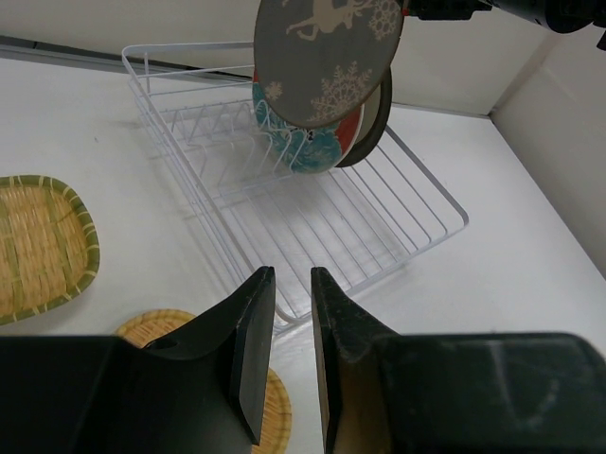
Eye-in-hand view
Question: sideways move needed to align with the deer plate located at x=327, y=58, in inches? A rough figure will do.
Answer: 1 in right

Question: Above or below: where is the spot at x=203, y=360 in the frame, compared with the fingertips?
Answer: below

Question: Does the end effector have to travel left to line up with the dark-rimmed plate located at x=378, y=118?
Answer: no

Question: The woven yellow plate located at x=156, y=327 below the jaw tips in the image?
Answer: yes

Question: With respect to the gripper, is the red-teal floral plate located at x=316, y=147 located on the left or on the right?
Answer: right

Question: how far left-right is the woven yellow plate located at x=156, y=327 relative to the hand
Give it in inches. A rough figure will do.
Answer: 6 in left

